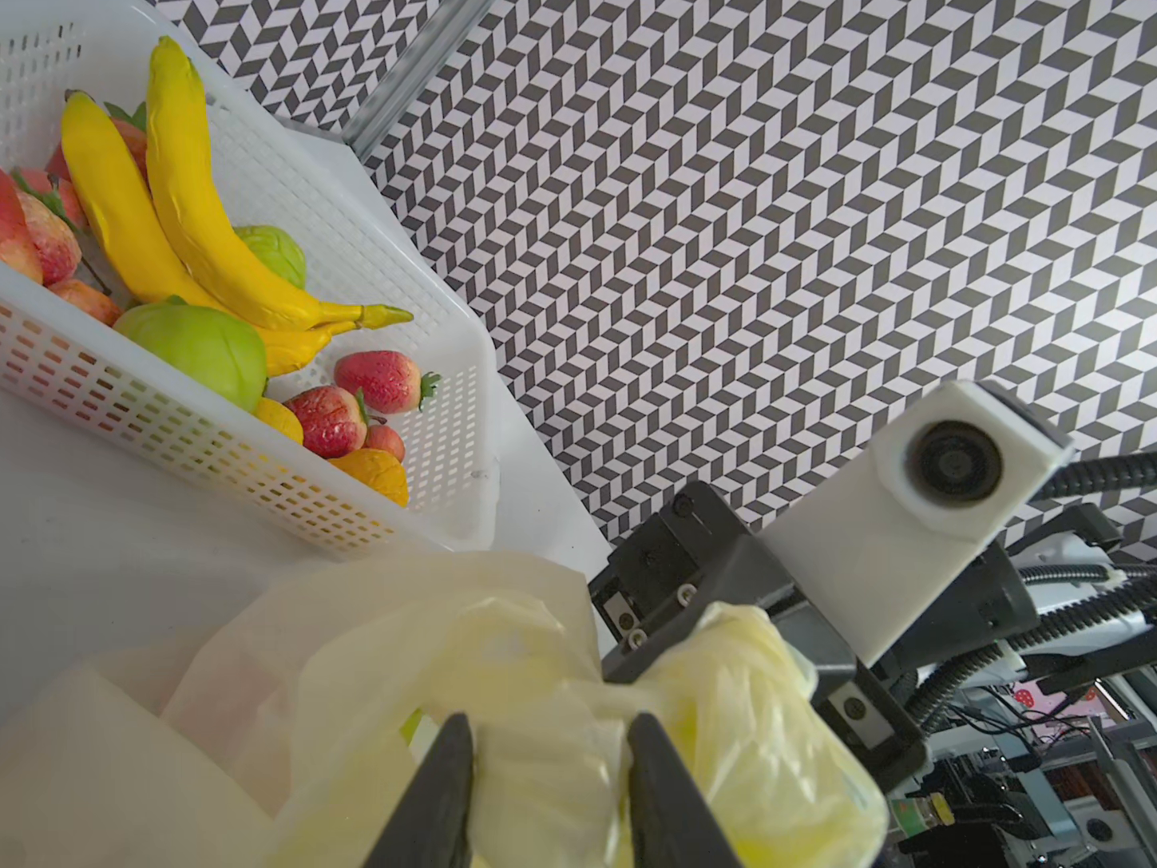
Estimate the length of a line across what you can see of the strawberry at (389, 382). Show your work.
Actual size ≈ 7.5 cm
Edge pixels: (344, 357), (423, 402)
Apparent size = √((423 − 344)² + (402 − 357)²) = 91 px
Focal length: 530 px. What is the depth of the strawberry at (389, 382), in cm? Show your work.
Distance = focal length × actual size ÷ apparent size = 530 × 7.5 ÷ 91 = 43.7 cm
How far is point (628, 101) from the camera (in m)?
0.65
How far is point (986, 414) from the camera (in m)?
0.13
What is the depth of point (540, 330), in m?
0.76
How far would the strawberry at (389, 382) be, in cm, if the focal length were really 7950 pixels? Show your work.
Distance = focal length × actual size ÷ apparent size = 7950 × 7.5 ÷ 91 = 655.2 cm
